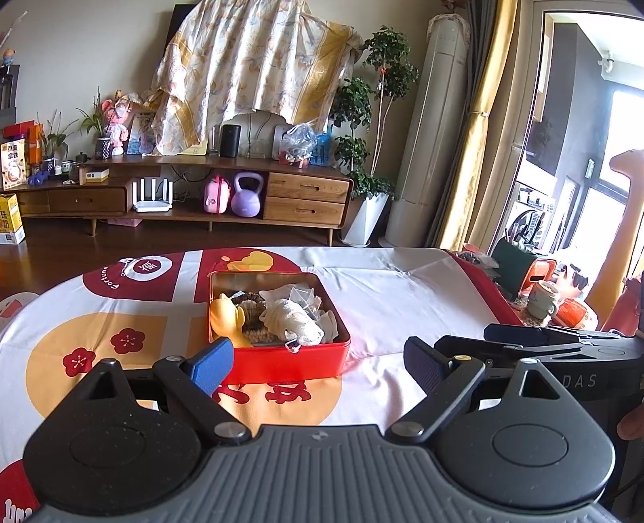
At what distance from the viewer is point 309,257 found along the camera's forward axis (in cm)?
70.5

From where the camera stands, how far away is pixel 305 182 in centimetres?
172.6

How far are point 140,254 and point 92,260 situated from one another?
0.290m

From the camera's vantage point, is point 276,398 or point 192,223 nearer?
point 276,398

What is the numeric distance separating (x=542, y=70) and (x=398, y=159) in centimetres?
131.1

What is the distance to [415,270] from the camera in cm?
73.1

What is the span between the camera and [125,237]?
5.082 feet

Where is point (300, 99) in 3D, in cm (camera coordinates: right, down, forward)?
(-13.3, -102.5, 170.9)

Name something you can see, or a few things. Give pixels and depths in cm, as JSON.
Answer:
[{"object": "printed tablecloth", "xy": [403, 290], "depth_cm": 65.3}]

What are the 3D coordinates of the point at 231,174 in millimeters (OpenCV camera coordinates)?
(-534, -522, 1692)

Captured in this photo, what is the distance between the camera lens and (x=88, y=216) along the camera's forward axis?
1.403 meters

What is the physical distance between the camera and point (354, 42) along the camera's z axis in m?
1.580

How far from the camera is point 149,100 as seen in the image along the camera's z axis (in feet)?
4.630

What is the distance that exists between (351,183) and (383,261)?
3.733ft

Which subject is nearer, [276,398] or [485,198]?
[276,398]

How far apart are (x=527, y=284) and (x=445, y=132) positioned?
1370 millimetres

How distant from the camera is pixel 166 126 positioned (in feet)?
4.963

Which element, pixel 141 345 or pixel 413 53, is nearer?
pixel 141 345
